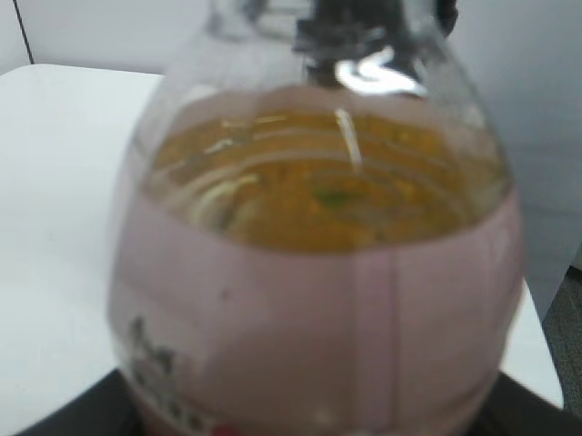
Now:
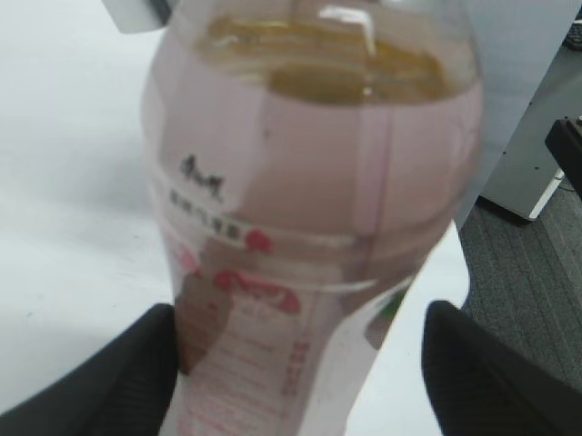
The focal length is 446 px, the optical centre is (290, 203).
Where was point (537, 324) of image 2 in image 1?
out of view
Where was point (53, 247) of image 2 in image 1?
[80, 345]
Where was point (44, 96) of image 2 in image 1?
[97, 181]
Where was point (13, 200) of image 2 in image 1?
[50, 290]
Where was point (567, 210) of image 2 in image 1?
out of view
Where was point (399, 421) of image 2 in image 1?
out of view
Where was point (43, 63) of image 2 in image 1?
[102, 148]
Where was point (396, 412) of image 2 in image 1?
out of view
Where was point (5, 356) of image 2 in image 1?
out of view
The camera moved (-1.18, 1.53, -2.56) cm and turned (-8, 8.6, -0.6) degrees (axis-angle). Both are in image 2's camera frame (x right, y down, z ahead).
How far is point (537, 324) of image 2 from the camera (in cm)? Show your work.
Match in image 1: out of view, so can't triangulate
Estimated depth ≈ 92.0 cm
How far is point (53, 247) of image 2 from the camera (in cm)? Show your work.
Match in image 1: (80, 345)
Lens distortion: small
Corrected for the turn = (80, 345) rotated by (8, -8.6, 0.6) degrees = (-1, 285)
Parallax in x = -1 − 53 = -54 px
Pixels from centre = -1 − 290 = -291 px
Depth = (focal length × move right − pixels from centre × move ahead) ÷ parallax = (446 × (-1.18) − (-291) × (-2.56)) ÷ (-54) = (-526.28 − 744.96) ÷ (-54) = -1271.24 ÷ (-54) = 23.5 cm
